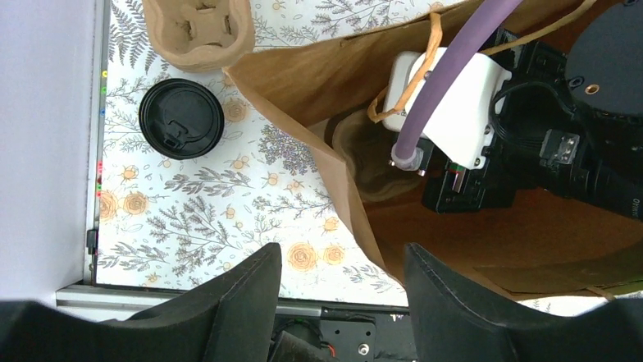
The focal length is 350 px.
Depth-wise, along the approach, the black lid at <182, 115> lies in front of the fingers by 0.27 m.
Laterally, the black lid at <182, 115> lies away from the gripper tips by 0.20 m left.
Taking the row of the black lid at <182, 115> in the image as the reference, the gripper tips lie below it.
